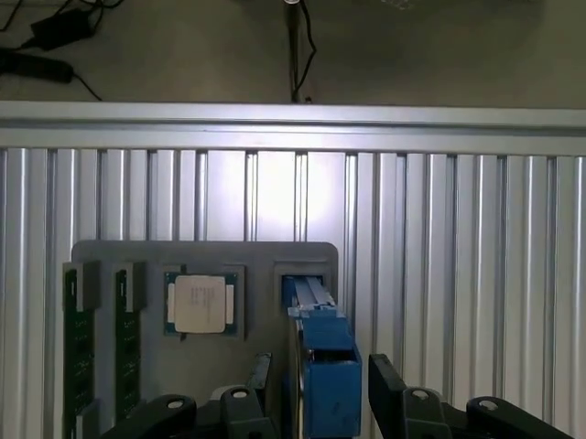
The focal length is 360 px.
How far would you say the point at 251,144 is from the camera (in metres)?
0.284

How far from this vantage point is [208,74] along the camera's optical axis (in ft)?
3.722

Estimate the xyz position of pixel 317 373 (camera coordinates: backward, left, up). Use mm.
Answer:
(-122, -8, -51)

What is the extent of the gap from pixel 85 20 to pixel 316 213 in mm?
1232

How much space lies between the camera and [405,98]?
1110 millimetres

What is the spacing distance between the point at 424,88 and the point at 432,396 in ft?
3.869

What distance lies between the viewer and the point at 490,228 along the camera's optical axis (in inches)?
11.19

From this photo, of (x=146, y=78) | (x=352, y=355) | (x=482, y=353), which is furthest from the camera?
(x=146, y=78)

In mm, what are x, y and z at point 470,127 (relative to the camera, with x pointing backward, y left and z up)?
(-286, -142, 77)

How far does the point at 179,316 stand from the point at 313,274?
4.06 inches

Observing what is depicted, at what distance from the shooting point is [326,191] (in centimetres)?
28.4

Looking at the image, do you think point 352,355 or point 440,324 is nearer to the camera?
point 352,355

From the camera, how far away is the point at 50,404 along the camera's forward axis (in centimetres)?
28.3

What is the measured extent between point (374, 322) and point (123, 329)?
0.611 feet

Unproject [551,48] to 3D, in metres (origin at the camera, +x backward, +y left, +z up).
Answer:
(-1.125, -0.818, 0.553)

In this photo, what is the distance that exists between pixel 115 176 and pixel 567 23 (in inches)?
56.90

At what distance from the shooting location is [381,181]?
28.5 centimetres

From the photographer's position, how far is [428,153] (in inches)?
11.26

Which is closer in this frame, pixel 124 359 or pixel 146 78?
pixel 124 359

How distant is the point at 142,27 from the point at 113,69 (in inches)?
6.36

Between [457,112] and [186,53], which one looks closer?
[457,112]

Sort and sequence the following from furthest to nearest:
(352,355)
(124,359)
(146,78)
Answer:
1. (146,78)
2. (124,359)
3. (352,355)

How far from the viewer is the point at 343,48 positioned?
43.89 inches
